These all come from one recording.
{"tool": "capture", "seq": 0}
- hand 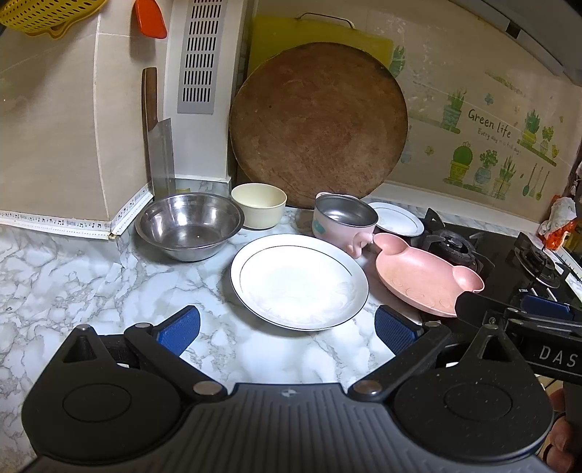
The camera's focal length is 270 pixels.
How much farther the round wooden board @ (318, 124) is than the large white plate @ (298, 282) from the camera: 102 millimetres.
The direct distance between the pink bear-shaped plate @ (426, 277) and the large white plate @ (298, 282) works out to 247 millimetres.
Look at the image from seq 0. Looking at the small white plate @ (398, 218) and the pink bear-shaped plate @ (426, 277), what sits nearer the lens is the pink bear-shaped plate.
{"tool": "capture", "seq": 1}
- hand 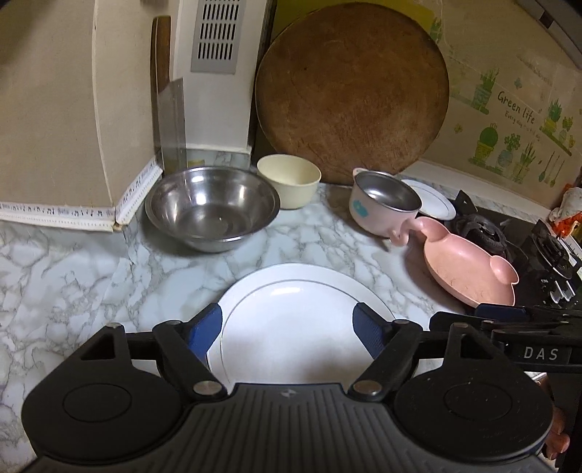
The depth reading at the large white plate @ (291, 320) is 289 millimetres.
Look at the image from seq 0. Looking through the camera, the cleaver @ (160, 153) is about 474 millimetres away.
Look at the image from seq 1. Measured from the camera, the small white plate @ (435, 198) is 582 millimetres away.
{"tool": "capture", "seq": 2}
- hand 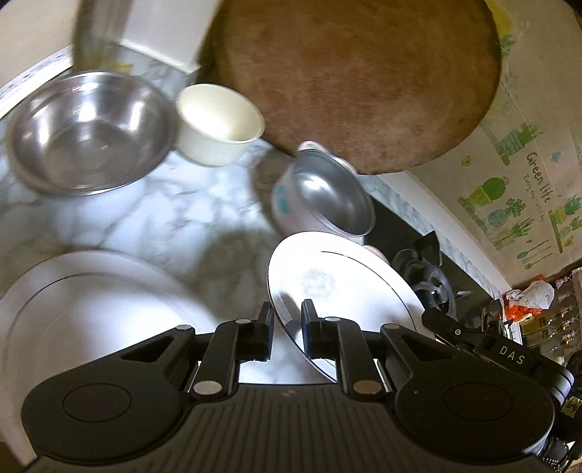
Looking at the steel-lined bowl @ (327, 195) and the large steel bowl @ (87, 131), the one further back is the steel-lined bowl.
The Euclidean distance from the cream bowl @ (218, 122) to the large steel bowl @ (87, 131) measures 177 millimetres.
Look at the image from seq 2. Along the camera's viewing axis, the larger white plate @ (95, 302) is 168 millimetres out.
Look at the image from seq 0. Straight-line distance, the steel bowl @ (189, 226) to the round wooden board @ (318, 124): 326 millimetres.
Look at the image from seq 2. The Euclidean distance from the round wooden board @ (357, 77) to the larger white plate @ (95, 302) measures 367 millimetres.
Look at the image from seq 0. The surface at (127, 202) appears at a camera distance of 412 millimetres.
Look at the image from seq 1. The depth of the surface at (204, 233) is 385 millimetres.
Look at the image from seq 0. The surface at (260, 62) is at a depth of 518 millimetres.
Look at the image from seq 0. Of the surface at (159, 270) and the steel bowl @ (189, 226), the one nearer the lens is the surface at (159, 270).
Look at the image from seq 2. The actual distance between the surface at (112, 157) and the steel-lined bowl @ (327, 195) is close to 276 millimetres.
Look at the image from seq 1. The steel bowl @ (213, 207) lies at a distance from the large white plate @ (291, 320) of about 233 millimetres.
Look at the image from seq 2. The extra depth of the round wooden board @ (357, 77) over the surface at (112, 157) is 46 millimetres.
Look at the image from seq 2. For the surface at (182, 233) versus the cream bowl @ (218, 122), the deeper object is the cream bowl @ (218, 122).
